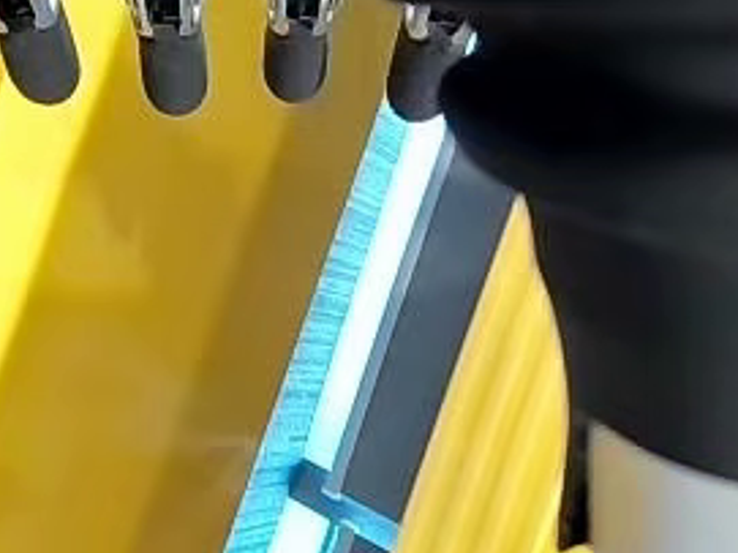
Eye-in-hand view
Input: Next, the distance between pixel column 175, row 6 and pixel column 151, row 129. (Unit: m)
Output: 0.475 m
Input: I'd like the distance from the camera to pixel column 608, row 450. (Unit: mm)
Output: 72 mm
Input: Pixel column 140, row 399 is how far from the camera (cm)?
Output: 67.5 cm
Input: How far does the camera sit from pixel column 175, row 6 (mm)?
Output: 163 mm
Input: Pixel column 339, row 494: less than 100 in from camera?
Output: Yes
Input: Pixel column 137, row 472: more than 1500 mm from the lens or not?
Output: No
